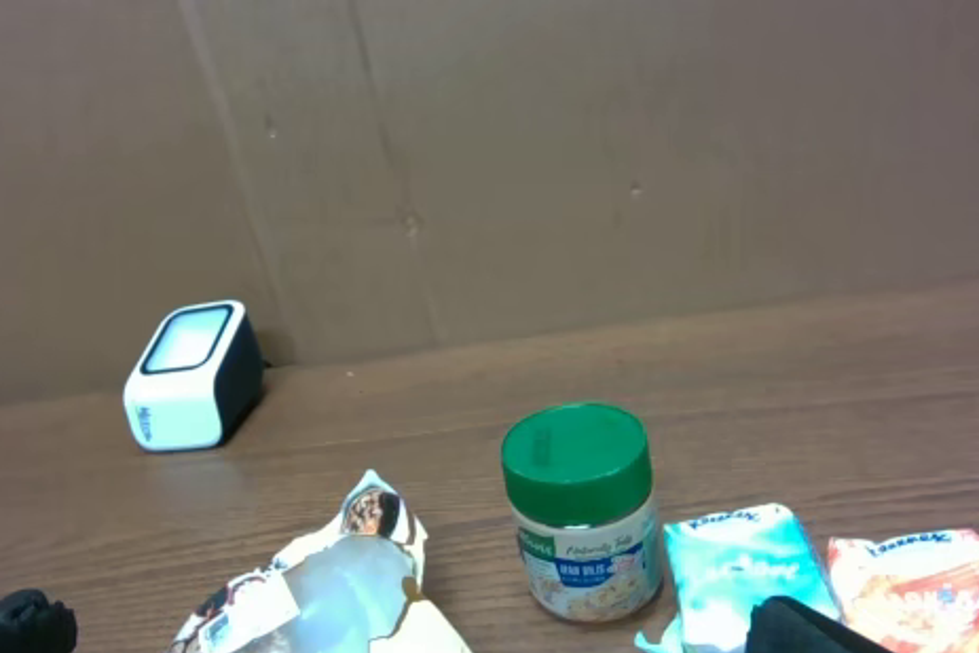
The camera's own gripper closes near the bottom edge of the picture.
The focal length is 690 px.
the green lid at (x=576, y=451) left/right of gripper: right
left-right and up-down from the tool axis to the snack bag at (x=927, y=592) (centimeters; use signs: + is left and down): [-17.2, 9.2]
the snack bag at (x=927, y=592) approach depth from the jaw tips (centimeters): 11.0
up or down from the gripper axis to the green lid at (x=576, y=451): down
